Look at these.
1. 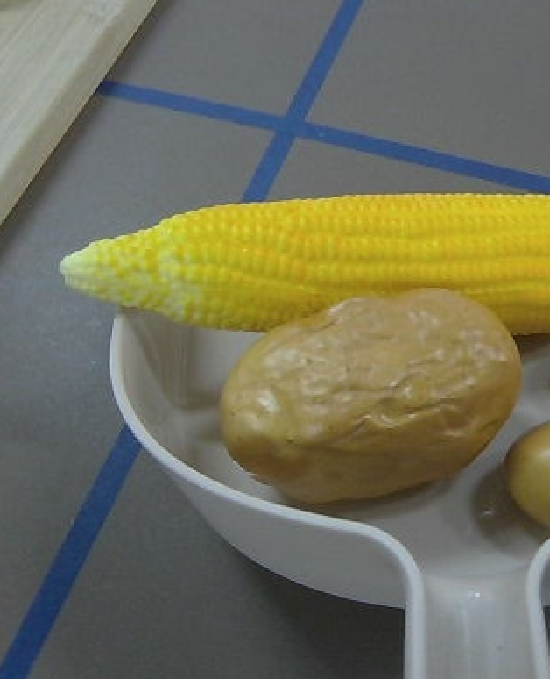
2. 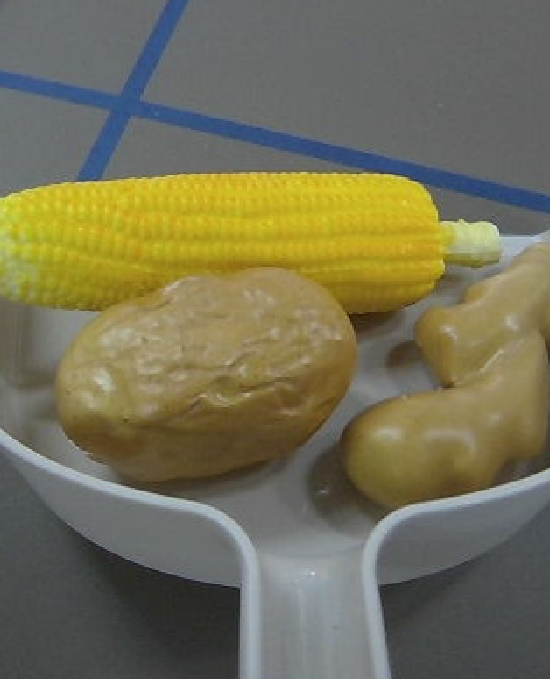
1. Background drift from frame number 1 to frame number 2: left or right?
Left
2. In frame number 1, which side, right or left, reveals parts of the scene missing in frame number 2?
Left
